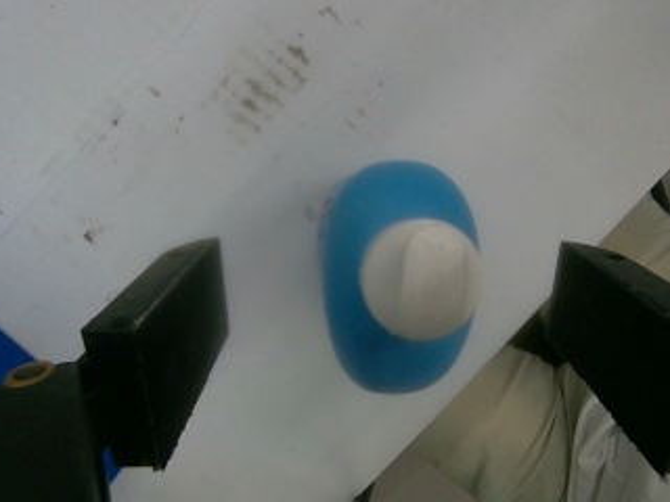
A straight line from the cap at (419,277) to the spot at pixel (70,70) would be 28.4 cm long.
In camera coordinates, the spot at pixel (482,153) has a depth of 30.5 cm.
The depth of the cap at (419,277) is 11.0 cm.
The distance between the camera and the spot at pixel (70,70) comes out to 28.7 cm.
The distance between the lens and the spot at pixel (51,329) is 30.1 cm.
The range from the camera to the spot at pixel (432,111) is 30.0 cm.
